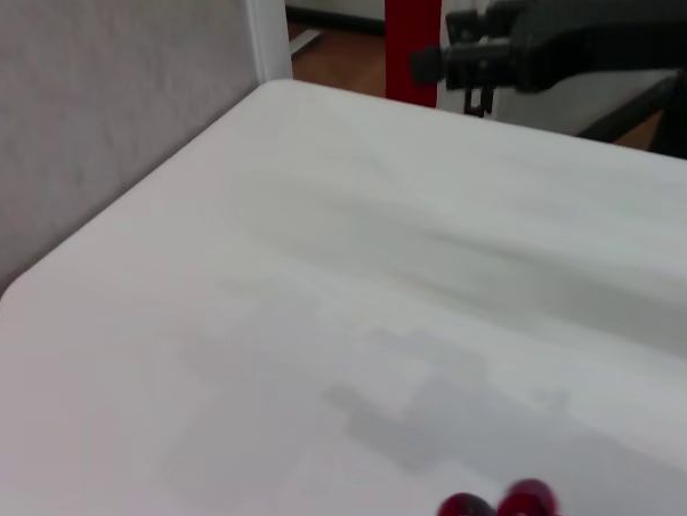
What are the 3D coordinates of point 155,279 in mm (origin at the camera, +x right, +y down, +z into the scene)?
(-153, 17, 567)

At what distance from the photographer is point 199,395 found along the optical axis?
47.6 cm

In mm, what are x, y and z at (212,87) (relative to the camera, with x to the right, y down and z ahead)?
(-138, -181, 738)

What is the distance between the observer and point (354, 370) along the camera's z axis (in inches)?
19.03

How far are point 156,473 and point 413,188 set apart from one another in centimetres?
33.3

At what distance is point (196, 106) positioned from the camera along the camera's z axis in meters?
0.724

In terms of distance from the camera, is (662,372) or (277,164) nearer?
(662,372)

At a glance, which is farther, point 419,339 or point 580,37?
point 419,339

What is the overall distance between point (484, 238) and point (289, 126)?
0.262 m

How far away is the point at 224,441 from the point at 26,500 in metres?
0.121

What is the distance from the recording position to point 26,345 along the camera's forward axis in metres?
0.522

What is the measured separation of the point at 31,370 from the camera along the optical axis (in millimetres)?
504

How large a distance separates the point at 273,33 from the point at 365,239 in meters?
0.330

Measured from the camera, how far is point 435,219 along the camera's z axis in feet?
1.969

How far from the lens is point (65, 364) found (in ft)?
1.658

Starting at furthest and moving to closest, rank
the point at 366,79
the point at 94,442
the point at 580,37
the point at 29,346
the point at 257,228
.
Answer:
the point at 366,79 > the point at 257,228 > the point at 29,346 > the point at 94,442 > the point at 580,37

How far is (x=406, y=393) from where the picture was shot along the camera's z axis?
1.530 feet

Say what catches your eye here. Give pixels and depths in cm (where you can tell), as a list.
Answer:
- grapes [504, 509]
- red post [410, 35]: 169.4 cm
